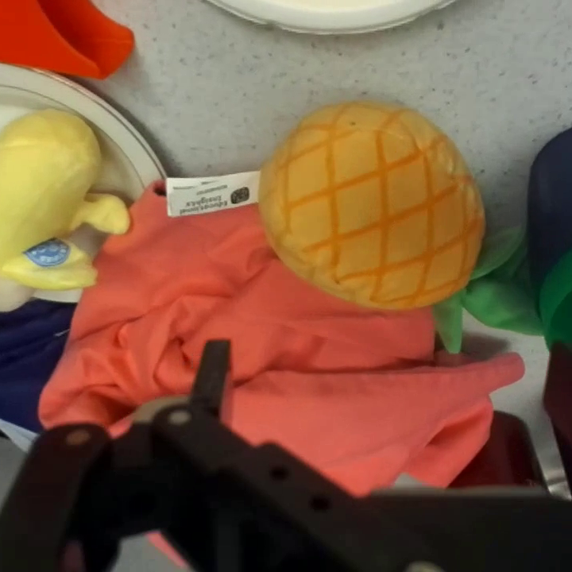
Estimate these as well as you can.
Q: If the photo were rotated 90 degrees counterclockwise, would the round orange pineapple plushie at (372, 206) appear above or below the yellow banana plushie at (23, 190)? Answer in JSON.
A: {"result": "above"}
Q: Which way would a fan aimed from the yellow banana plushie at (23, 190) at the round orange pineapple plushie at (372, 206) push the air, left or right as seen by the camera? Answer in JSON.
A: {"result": "right"}
